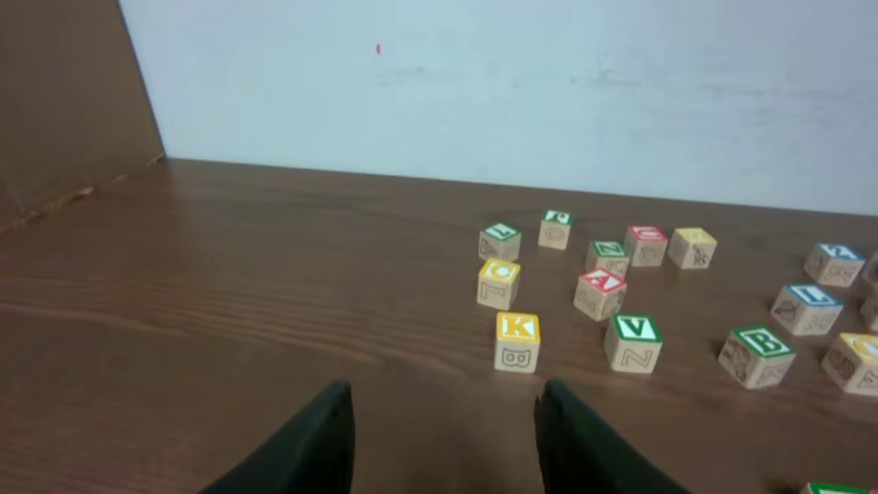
In this photo, which edge of the wooden cube located at column 516, row 345 faces toward the block located at column 757, row 356: left or right? right
After rotating the frame by 180°, which direction from the block located at column 757, row 356, left or right, would you look to find the wooden cube located at column 516, row 345? right
